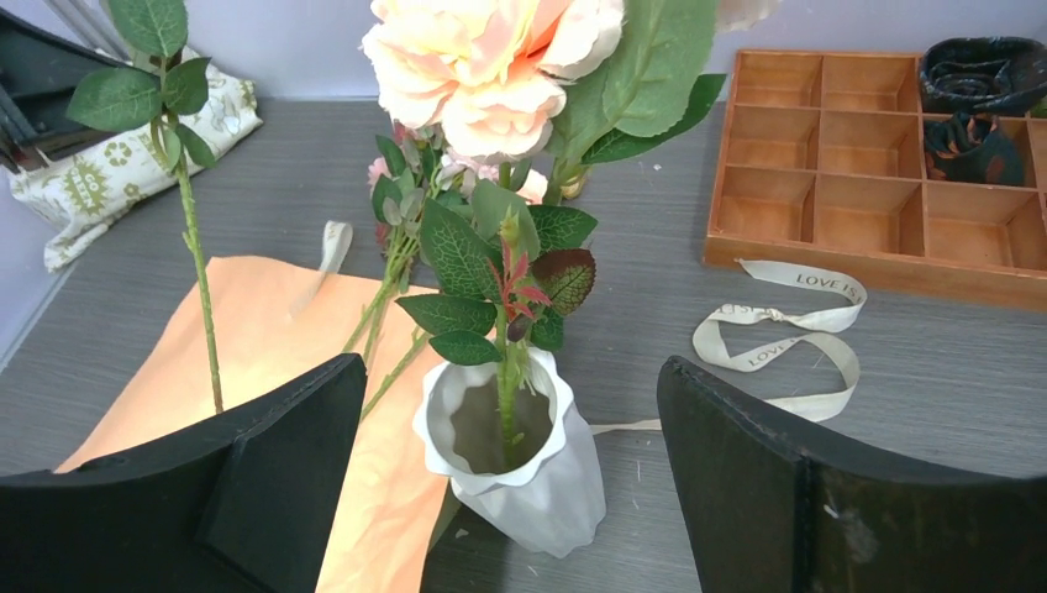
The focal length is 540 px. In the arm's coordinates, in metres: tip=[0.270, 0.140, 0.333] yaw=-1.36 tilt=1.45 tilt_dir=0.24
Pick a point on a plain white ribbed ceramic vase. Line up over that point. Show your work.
Plain white ribbed ceramic vase: pixel (543, 493)
Where the gripper would land: (554, 468)
Error right in the image ≈ -0.007 m
Error up in the image ≈ -0.008 m
Image right, in the arm's axes = (cos(yaw), sin(yaw)) = (cos(-1.36), sin(-1.36)) = (0.209, -0.978)
Image up, in the arm's axes = (-sin(yaw), cos(yaw)) = (0.978, 0.209)
Move = error right × image right + error up × image up = -0.007 × (0.209, -0.978) + (-0.008) × (0.978, 0.209) = (-0.009, 0.005) m
Target = tip + move = (0.270, 0.140) + (-0.009, 0.005) = (0.261, 0.145) m
Distance to move = √((-0.009)² + 0.005²) = 0.010 m
Already lined up (within 0.02 m)? 0.010 < 0.02, so yes
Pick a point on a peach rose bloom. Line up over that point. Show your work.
Peach rose bloom: pixel (493, 61)
Where the gripper would land: (554, 468)
Error right in the image ≈ 0.009 m (as if seen from straight overhead; perspective puts the point's pixel left of the landing spot)
Error up in the image ≈ 0.054 m
Image right, in the arm's axes = (cos(yaw), sin(yaw)) = (cos(-1.36), sin(-1.36)) = (0.209, -0.978)
Image up, in the arm's axes = (-sin(yaw), cos(yaw)) = (0.978, 0.209)
Move = error right × image right + error up × image up = 0.009 × (0.209, -0.978) + 0.054 × (0.978, 0.209) = (0.055, 0.002) m
Target = tip + move = (0.270, 0.140) + (0.055, 0.002) = (0.325, 0.142) m
Distance to move = √(0.055² + 0.002²) = 0.055 m
Already lined up (within 0.02 m)? 0.055 ≥ 0.02, so no
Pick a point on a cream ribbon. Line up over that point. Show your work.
Cream ribbon: pixel (803, 278)
Where the gripper would land: (554, 468)
Error right in the image ≈ 0.207 m
Error up in the image ≈ 0.212 m
Image right, in the arm's axes = (cos(yaw), sin(yaw)) = (cos(-1.36), sin(-1.36)) = (0.209, -0.978)
Image up, in the arm's axes = (-sin(yaw), cos(yaw)) = (0.978, 0.209)
Move = error right × image right + error up × image up = 0.207 × (0.209, -0.978) + 0.212 × (0.978, 0.209) = (0.251, -0.158) m
Target = tip + move = (0.270, 0.140) + (0.251, -0.158) = (0.521, -0.018) m
Distance to move = √(0.251² + (-0.158)²) = 0.297 m
Already lined up (within 0.02 m)? 0.297 ≥ 0.02, so no
